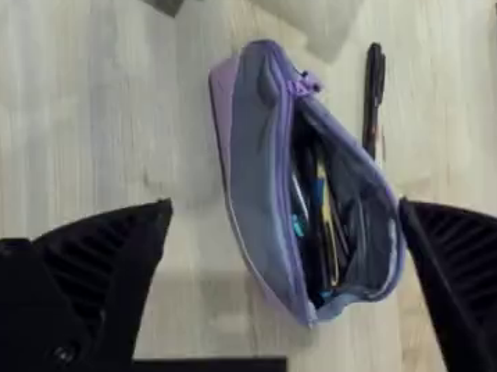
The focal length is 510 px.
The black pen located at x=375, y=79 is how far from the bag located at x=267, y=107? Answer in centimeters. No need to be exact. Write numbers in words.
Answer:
fourteen centimetres
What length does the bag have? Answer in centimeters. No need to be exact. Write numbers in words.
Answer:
twenty-one centimetres
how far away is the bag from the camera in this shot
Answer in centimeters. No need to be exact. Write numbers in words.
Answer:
thirty-five centimetres
